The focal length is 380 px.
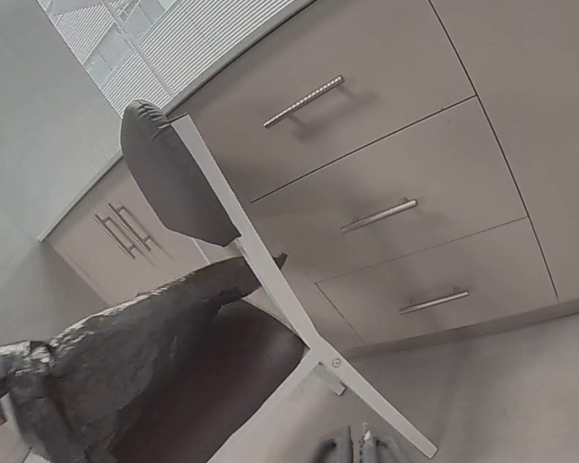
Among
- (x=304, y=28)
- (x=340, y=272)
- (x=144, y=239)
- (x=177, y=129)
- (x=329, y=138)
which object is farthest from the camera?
(x=144, y=239)

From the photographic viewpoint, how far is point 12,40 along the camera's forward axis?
1173 mm

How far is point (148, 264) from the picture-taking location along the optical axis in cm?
98.9

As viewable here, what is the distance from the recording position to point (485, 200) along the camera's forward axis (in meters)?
0.548

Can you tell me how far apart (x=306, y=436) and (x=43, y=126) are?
1.309 metres

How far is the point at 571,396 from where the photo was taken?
21.86 inches

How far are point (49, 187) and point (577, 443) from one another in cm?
156.2

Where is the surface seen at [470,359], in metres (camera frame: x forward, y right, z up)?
(0.785, 0.409, -0.296)

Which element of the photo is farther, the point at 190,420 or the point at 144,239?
the point at 144,239

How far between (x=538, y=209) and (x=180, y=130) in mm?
529

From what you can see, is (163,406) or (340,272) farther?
(340,272)

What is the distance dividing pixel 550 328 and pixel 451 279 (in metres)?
0.289

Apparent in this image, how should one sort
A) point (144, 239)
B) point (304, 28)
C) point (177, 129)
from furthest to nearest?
point (144, 239), point (304, 28), point (177, 129)

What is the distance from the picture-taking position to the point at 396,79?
0.493 meters

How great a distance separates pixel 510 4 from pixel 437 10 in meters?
0.092

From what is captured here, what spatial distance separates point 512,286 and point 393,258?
0.231m

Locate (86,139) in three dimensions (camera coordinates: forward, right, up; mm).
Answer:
(1344, -767, 340)

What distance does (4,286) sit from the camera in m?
0.998

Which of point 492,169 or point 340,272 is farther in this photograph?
point 340,272

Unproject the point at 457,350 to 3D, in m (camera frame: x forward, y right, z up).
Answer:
(0.830, 0.398, -0.287)

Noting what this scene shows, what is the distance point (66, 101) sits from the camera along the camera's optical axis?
4.300 feet

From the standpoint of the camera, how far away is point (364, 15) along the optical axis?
45.5 centimetres

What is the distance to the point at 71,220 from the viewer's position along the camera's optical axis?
1013mm
